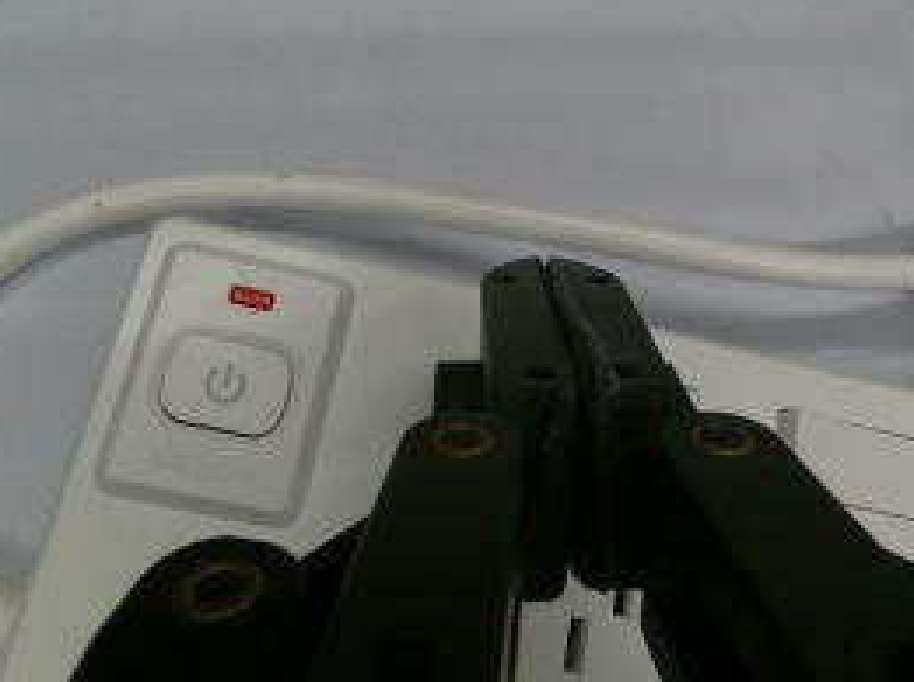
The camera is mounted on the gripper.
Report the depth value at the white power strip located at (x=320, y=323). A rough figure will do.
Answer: ~5 inches.
